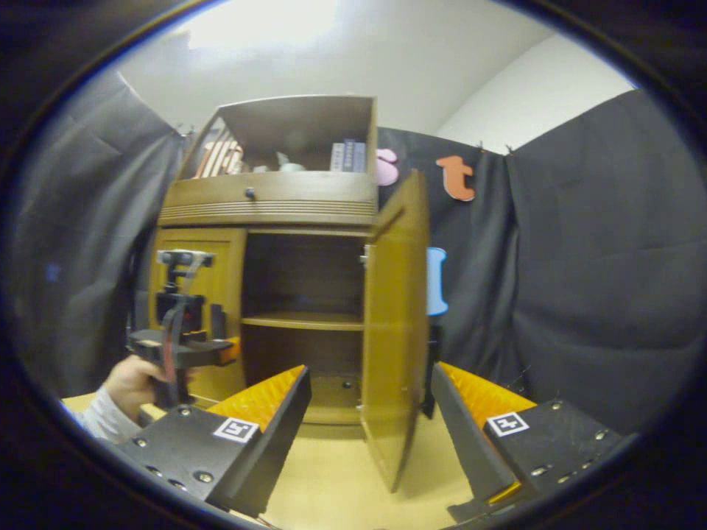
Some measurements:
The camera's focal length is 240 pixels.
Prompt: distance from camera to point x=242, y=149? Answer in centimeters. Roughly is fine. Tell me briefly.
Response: 81 cm.

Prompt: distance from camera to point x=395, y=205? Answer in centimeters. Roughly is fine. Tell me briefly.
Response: 28 cm.

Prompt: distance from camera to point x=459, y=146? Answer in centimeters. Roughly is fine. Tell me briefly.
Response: 101 cm.

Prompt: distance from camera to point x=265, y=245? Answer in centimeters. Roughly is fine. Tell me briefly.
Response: 56 cm.

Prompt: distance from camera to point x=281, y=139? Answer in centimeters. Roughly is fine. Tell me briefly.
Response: 78 cm.

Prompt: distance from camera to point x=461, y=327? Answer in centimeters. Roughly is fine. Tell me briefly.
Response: 84 cm.

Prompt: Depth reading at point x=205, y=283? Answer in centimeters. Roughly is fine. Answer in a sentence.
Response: I'd say 43 cm.

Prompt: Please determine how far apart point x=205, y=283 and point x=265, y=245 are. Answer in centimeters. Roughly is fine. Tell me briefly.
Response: Looks like 19 cm.

